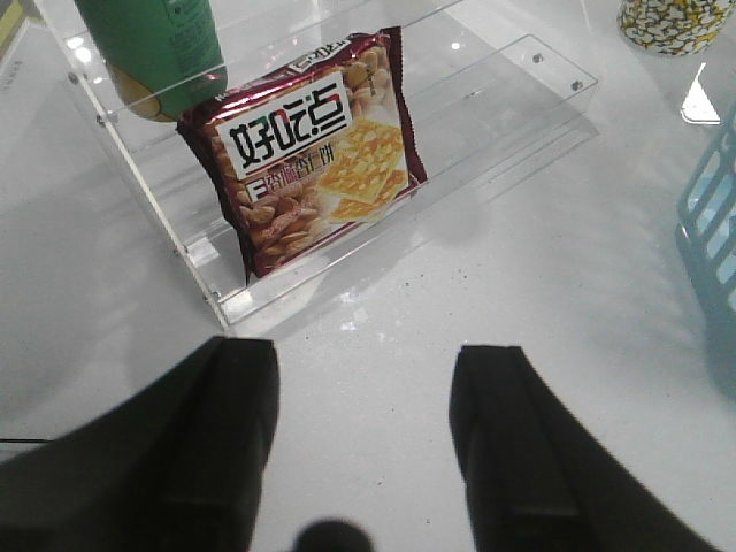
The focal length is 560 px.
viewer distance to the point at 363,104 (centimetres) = 35
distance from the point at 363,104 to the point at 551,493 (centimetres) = 30
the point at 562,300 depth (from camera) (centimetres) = 38
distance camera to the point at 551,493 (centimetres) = 7
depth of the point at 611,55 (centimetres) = 53
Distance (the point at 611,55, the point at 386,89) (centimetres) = 29
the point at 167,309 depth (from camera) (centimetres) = 38
